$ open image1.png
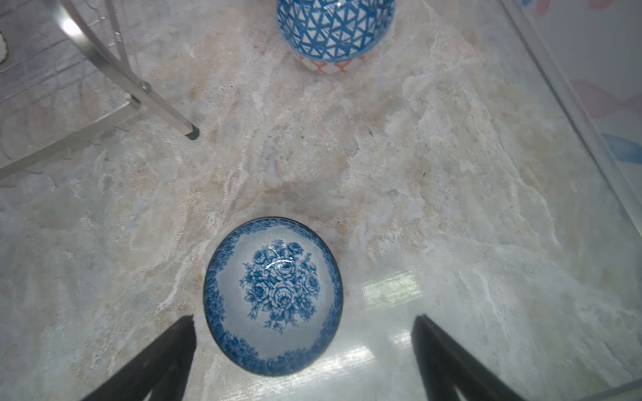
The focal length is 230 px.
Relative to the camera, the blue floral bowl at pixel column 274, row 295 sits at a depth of 23.3 cm.
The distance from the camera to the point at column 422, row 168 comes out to 24.3 cm.
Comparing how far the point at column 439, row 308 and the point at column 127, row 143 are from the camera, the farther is the point at column 127, row 143.
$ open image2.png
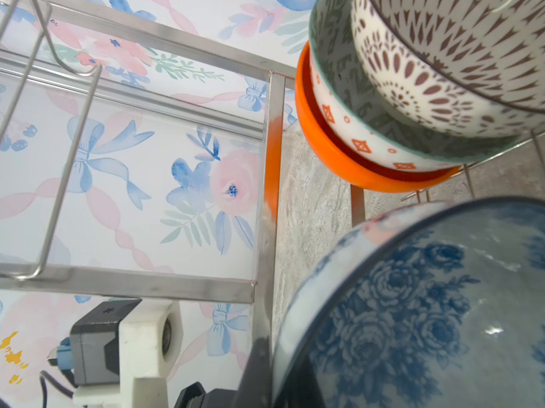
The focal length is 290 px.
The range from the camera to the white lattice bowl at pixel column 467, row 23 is 13.9 cm.
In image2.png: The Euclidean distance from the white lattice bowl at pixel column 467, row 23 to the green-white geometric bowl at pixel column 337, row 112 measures 8.8 cm.
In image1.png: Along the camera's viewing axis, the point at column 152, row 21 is 31.6 cm out.
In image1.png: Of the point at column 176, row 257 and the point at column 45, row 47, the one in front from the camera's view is the point at column 176, row 257.
